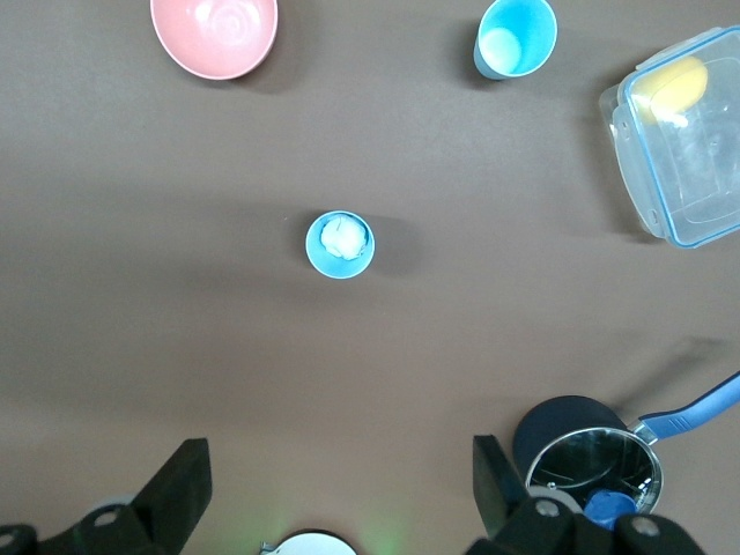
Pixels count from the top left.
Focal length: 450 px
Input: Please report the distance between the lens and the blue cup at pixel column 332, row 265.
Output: about 53.6 centimetres
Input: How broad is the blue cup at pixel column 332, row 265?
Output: about 8.2 centimetres
